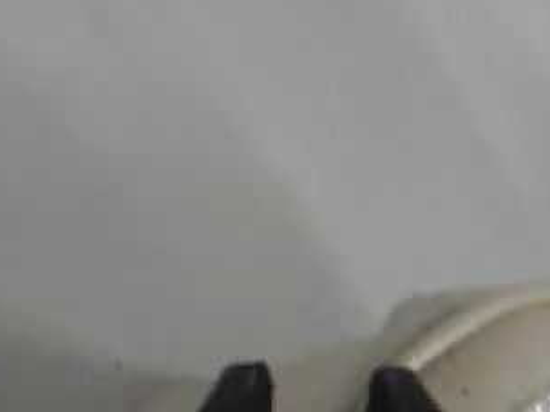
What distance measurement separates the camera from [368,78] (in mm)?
275

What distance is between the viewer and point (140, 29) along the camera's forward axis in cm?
24.7

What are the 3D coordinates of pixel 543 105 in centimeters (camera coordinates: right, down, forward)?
(9.2, -3.4, 30.1)

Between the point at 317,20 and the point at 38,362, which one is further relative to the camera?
the point at 317,20

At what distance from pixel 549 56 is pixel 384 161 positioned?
0.08 metres

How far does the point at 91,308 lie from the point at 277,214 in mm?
59

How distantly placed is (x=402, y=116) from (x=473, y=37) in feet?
0.14

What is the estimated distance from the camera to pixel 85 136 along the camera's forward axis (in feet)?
0.77

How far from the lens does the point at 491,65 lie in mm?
295

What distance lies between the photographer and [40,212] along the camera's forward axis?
0.23 metres

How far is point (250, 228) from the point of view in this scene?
0.25 metres

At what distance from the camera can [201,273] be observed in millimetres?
241

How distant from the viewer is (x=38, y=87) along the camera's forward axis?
0.764 feet

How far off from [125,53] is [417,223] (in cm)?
10.1

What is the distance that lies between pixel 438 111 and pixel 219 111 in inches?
2.95

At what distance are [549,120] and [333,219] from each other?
92 millimetres

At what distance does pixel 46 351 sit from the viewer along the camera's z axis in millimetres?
221

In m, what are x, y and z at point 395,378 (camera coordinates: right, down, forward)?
(0.015, 0.021, 0.111)

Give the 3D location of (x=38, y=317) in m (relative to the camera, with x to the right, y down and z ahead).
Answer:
(-0.058, 0.027, 0.222)
